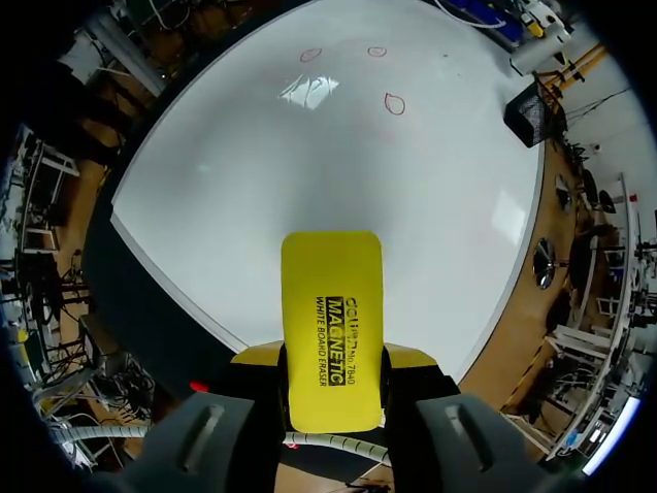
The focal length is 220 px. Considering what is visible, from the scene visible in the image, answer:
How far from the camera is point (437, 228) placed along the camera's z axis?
21.8cm

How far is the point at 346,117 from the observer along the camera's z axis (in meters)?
0.226

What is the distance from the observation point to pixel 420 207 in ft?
0.720

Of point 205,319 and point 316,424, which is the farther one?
point 205,319

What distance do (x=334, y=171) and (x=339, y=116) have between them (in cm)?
7.6

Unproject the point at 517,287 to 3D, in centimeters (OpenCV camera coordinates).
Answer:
(27.7, 5.8, 22.5)

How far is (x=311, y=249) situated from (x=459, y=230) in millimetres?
201

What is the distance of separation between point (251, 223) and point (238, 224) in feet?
0.048

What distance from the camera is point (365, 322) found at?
8.8cm

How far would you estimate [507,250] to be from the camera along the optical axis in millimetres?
217

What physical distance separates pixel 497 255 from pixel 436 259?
0.098 metres

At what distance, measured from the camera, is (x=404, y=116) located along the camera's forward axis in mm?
226

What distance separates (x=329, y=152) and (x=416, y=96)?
6.15 inches

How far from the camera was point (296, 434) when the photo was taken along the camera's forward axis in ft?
0.664

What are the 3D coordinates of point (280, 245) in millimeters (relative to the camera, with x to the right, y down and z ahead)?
(-49, -1, 218)

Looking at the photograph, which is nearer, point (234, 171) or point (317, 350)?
point (317, 350)

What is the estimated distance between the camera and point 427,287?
21.5 cm

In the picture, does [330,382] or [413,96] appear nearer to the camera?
[330,382]

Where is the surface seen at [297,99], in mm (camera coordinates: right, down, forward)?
(-40, -186, 228)

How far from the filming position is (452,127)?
0.739 feet

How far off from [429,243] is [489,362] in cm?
21.8
